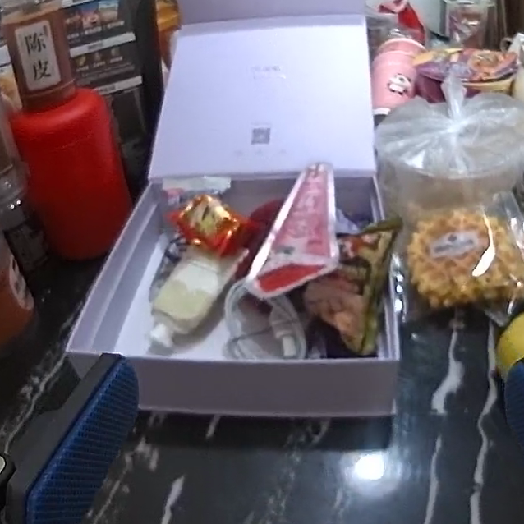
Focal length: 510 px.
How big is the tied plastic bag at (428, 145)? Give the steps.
Actual span ≈ 14.1 cm
Edge pixels: (379, 125), (516, 183)
Apparent span = sqrt((516 - 379)^2 + (183 - 125)^2) = 149 px
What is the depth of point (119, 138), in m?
0.519
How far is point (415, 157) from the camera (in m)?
0.430
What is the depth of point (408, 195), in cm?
44.4
